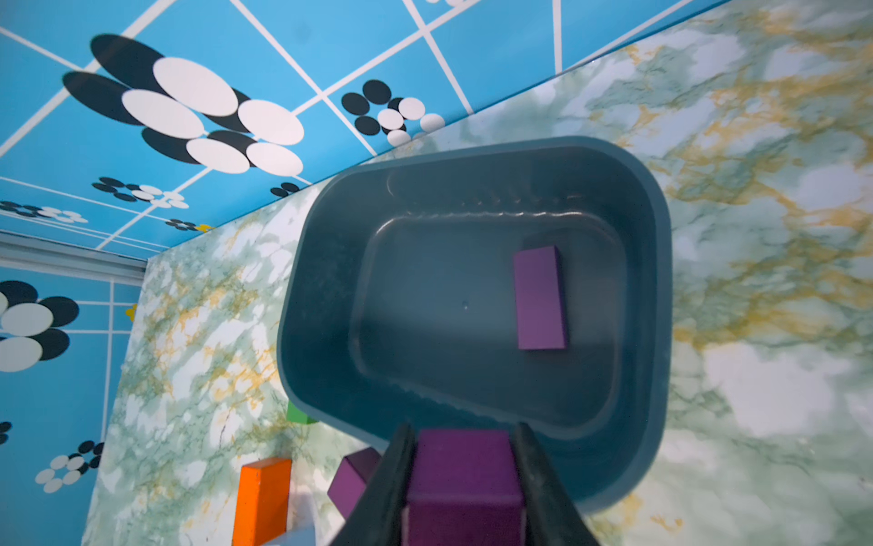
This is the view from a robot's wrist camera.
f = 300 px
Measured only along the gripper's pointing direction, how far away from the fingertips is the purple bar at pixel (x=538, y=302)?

~0.099 m

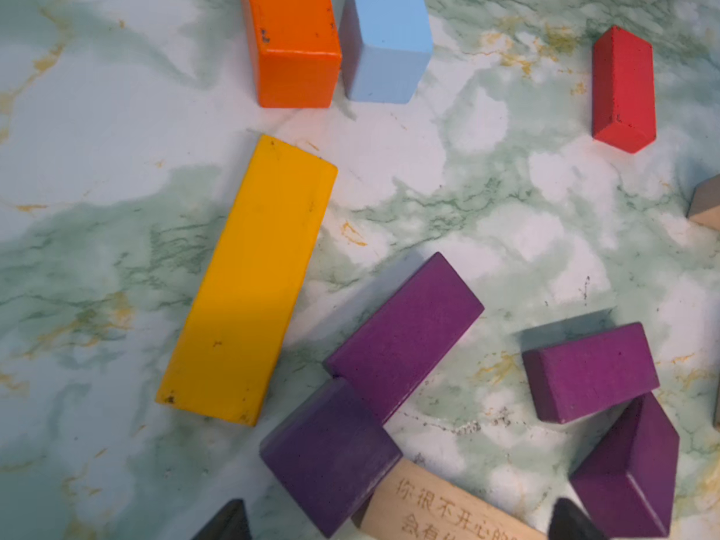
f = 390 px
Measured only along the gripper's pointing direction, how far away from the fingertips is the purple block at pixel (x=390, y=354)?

~0.055 m

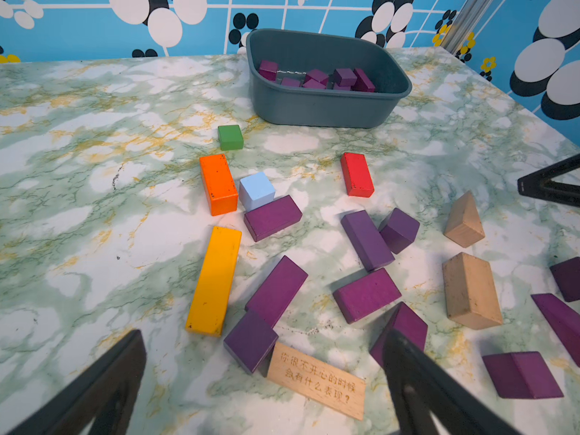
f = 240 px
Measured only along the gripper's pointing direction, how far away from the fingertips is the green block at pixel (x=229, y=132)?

~0.272 m

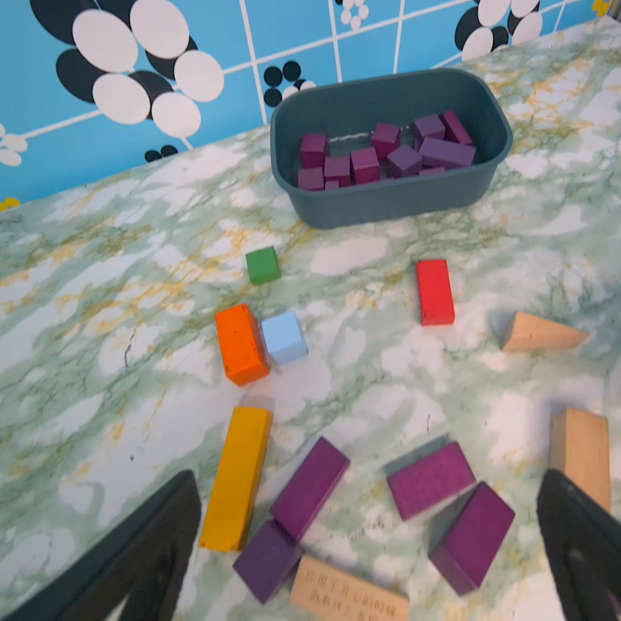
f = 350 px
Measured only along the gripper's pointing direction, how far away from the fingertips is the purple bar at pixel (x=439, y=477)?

~0.108 m

